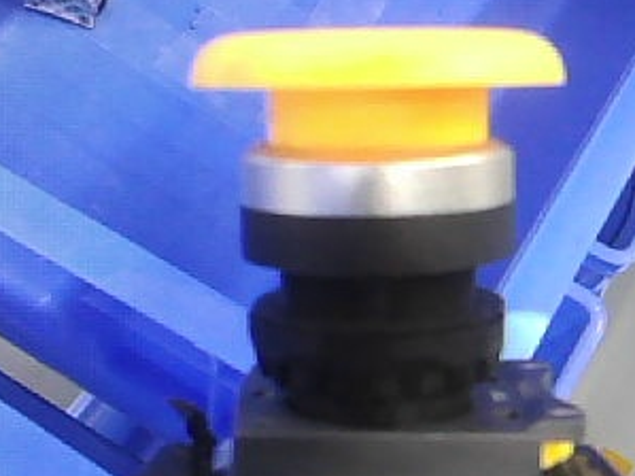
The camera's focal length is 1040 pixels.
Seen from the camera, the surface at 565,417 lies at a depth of 10.5 centimeters.
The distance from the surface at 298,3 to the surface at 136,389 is 27.7 centimeters.
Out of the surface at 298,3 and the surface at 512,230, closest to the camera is the surface at 512,230.
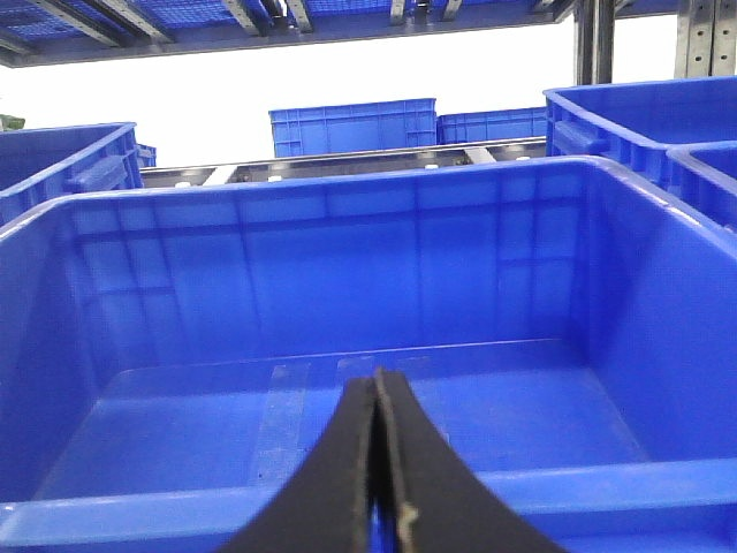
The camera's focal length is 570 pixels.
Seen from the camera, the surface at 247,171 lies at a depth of 110.9 centimeters.
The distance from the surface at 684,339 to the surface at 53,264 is 42.3 centimeters.
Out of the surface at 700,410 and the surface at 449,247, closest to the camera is the surface at 700,410.
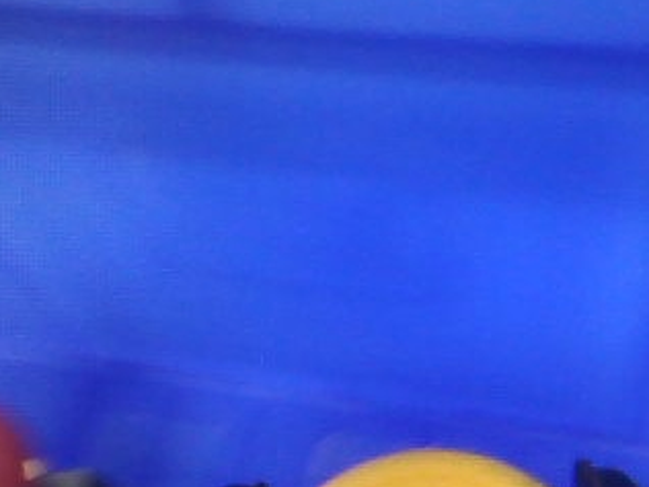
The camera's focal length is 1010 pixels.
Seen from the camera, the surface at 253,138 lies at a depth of 16.8 centimeters.
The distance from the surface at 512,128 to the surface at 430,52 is 1.8 centimeters.
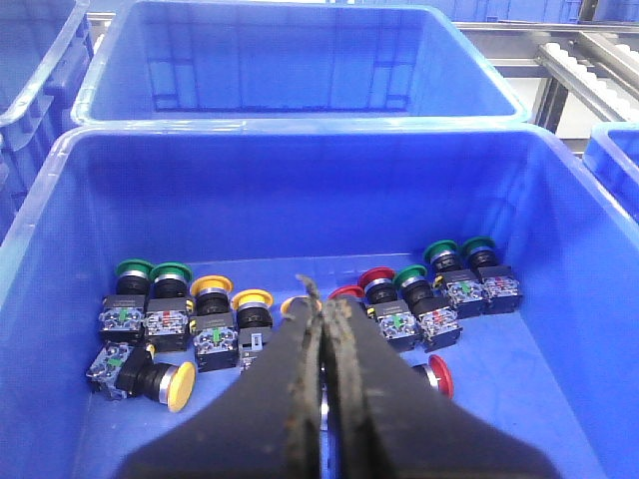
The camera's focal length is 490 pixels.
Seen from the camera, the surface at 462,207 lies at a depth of 50.7 centimeters.
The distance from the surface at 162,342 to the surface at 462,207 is 31.7 centimeters.
